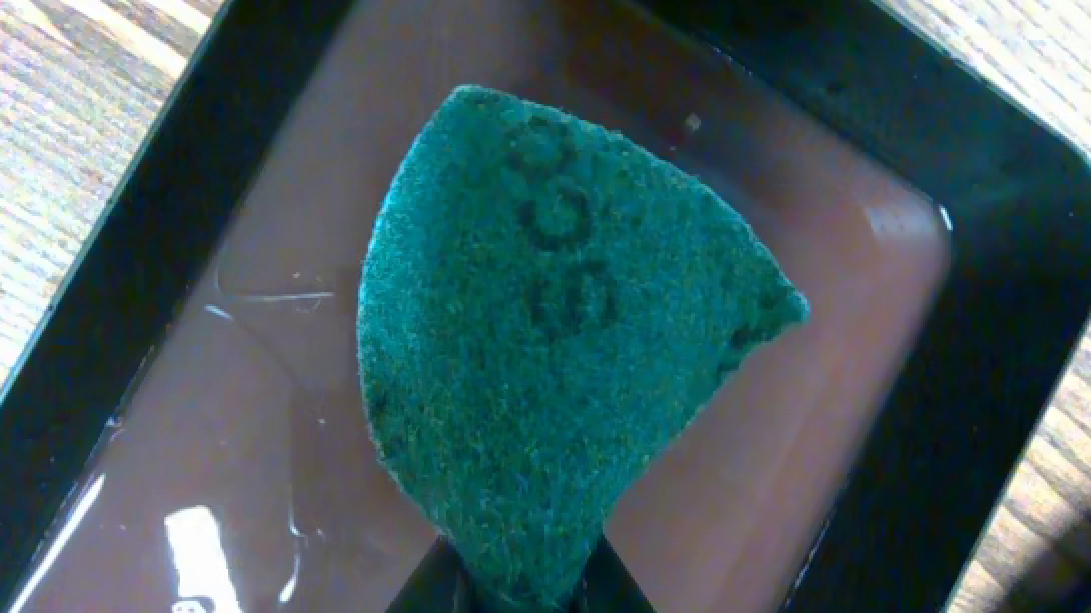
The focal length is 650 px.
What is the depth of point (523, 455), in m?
0.07
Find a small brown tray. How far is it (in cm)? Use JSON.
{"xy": [997, 199], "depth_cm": 16.4}
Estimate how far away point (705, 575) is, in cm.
17.5
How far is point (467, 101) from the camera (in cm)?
8.7
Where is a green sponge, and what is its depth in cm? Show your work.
Position in the image: (557, 361)
Endpoints: (398, 481), (664, 163)
Size in the image = √((664 − 398)² + (481 − 163)²) = 415 px
Actual size ≈ 5.1 cm
Depth = focal length × actual size / size in the image = 650 × 5.1 / 415 = 8.0 cm
